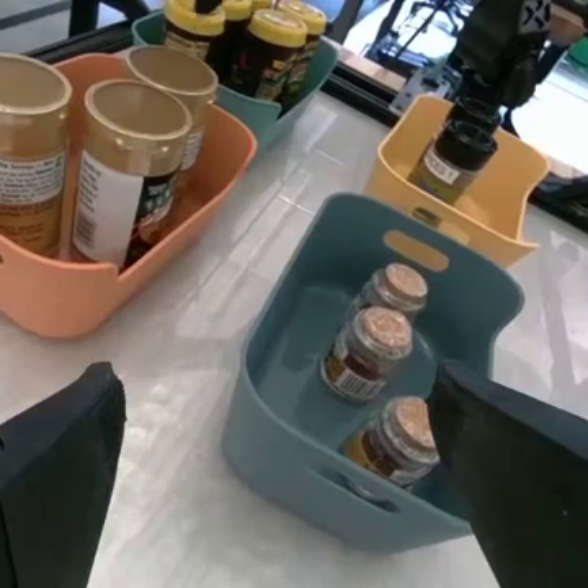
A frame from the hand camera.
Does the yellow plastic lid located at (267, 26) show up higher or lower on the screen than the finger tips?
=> Higher
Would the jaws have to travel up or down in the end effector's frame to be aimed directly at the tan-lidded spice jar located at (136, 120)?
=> Up
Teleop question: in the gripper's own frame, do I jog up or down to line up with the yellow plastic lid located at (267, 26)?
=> Up
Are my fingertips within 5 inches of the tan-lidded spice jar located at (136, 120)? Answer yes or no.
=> No
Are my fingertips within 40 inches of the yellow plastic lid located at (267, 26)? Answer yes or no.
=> Yes
